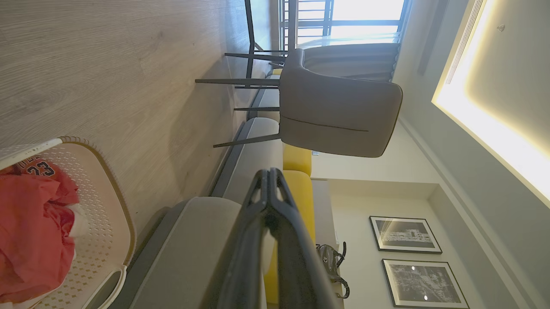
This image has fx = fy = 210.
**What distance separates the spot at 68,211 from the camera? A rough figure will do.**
It's roughly 0.4 metres from the lens.

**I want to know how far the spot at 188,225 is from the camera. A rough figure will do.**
0.7 metres or so.

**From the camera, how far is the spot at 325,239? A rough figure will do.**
The camera is 2.1 metres from the spot at 325,239.

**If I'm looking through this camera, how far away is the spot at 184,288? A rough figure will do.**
0.5 metres.

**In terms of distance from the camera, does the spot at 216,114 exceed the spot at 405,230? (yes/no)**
no

